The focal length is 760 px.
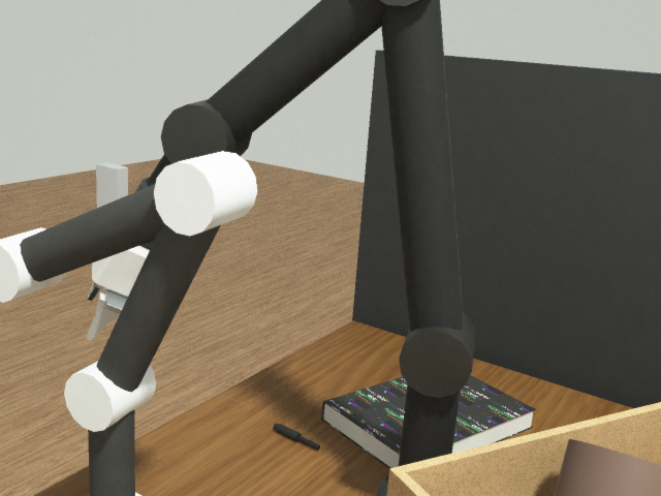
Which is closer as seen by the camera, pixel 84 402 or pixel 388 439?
pixel 84 402

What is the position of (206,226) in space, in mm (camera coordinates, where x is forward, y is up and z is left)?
(521, 15, 86)

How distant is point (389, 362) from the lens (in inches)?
43.04

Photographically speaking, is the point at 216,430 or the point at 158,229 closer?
the point at 158,229

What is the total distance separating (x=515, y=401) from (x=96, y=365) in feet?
1.79

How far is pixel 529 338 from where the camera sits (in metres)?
1.10

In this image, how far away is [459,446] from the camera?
0.86 metres

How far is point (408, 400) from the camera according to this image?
0.70 m

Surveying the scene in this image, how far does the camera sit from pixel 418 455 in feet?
2.31

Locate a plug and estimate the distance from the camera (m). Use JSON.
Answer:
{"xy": [294, 435], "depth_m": 0.867}

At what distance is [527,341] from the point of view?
43.25 inches

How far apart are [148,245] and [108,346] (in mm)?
132

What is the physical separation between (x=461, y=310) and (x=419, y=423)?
0.363ft

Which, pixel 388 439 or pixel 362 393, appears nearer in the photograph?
pixel 388 439

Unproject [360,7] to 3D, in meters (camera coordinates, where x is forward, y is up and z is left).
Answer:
(0.608, 0.191, -0.024)

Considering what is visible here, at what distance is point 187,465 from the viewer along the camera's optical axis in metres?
0.81

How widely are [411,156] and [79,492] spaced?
1.523 ft

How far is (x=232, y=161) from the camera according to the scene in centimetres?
54.9
